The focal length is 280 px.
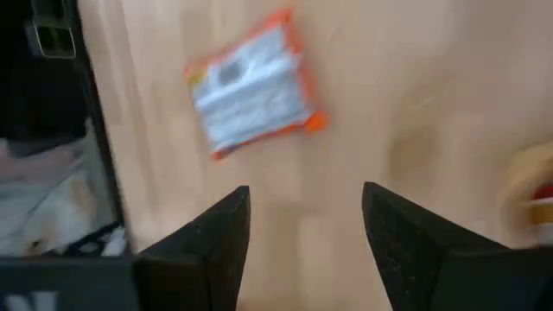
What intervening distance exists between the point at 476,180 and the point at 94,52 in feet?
1.719

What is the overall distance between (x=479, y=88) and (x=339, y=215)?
0.576ft

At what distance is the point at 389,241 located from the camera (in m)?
0.083

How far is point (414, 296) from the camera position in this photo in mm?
71

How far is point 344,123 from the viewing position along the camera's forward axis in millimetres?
287

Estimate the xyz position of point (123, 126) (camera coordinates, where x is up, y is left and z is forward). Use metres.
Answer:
(0.046, 0.234, 0.431)

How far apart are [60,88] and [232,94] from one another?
0.351 m

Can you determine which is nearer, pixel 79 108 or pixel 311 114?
pixel 311 114

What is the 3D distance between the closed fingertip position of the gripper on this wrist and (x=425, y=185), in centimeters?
20.3

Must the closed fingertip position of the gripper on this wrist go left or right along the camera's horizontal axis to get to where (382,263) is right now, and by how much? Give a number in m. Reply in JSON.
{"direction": "right", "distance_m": 0.023}

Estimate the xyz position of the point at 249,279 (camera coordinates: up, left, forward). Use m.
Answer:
(-0.168, 0.036, 0.384)

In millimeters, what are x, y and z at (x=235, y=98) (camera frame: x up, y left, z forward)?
(64, 44, 307)

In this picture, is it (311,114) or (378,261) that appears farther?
(311,114)

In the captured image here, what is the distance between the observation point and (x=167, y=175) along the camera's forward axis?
0.412 metres

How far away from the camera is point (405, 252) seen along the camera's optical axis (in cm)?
7.4

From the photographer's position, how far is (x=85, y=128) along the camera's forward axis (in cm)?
46.7

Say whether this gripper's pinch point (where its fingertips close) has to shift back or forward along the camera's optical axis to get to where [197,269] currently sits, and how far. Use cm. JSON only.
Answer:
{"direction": "back", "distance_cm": 5.2}

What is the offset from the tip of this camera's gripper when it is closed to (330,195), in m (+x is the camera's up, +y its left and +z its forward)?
(-0.024, -0.049, 0.199)

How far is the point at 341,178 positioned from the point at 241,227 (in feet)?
0.735

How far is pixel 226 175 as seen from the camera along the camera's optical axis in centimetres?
36.4

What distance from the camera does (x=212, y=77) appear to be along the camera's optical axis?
1.051 ft

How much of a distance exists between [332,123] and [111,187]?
38.9cm

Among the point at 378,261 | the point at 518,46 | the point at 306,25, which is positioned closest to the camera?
the point at 378,261

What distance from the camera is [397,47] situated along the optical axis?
0.253 meters

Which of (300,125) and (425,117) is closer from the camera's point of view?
(425,117)

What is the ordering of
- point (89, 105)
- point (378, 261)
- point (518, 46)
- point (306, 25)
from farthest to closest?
point (89, 105) → point (306, 25) → point (518, 46) → point (378, 261)

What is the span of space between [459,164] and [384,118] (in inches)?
3.00
